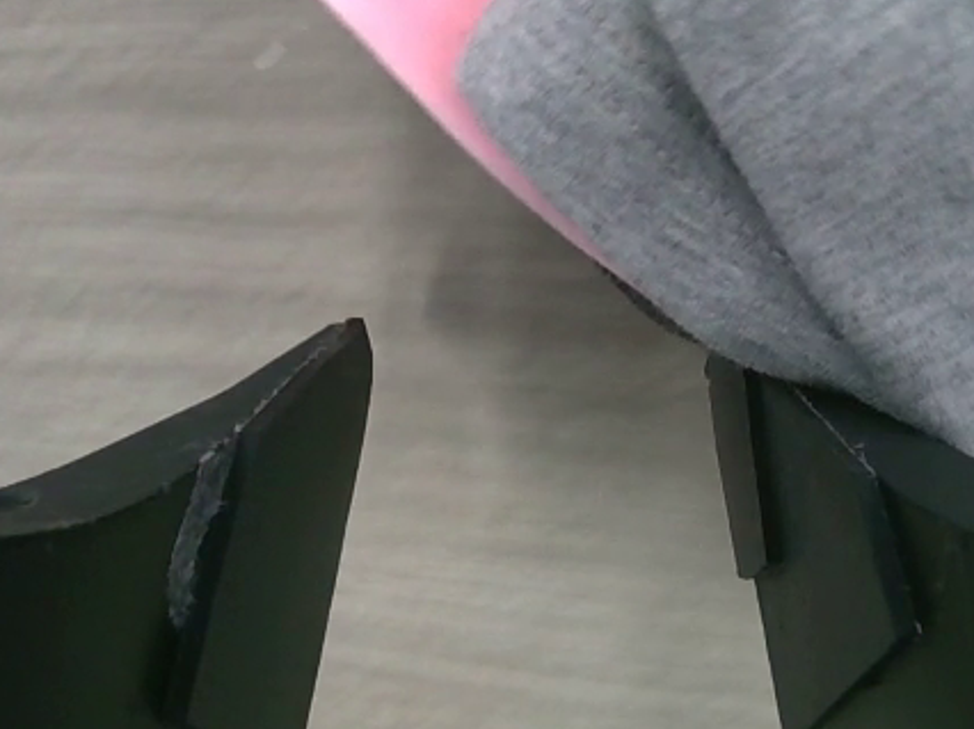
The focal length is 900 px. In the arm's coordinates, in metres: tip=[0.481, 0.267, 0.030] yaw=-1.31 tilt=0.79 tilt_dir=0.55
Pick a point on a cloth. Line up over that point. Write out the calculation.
Cloth: pixel (883, 33)
Where the gripper would land: (559, 342)
Error right in the image ≈ 0.049 m
Error up in the image ≈ 0.047 m
Image right, in the arm's axes = (cos(yaw), sin(yaw)) = (cos(-1.31), sin(-1.31)) = (0.258, -0.966)
Image up, in the arm's axes = (-sin(yaw), cos(yaw)) = (0.966, 0.258)
Move = error right · image right + error up · image up = 0.049 · (0.258, -0.966) + 0.047 · (0.966, 0.258) = (0.058, -0.035) m
New position = tip + move = (0.481, 0.267) + (0.058, -0.035) = (0.539, 0.232) m
Distance to move = √(0.058² + (-0.035)²) = 0.068 m
Lined up before the move (within 0.02 m)? 0.068 ≥ 0.02, so no
